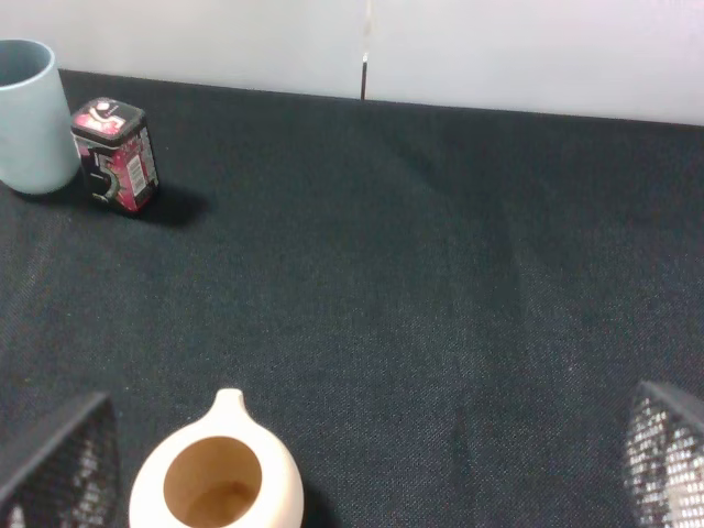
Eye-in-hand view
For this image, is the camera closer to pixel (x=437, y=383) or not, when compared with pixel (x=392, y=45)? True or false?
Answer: True.
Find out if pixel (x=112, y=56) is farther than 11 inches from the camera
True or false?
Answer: True.
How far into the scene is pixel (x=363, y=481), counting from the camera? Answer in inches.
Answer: Looks like 15.4 inches.
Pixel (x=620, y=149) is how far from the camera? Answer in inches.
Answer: Pixel (x=620, y=149) sits about 24.3 inches away.
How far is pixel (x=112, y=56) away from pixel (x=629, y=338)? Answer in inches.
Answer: That's roughly 20.3 inches.
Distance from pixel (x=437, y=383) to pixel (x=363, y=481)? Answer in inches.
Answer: That's roughly 3.3 inches.
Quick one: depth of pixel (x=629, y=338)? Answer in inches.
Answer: 18.6 inches from the camera.
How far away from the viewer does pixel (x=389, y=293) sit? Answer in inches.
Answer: Maybe 19.2 inches.
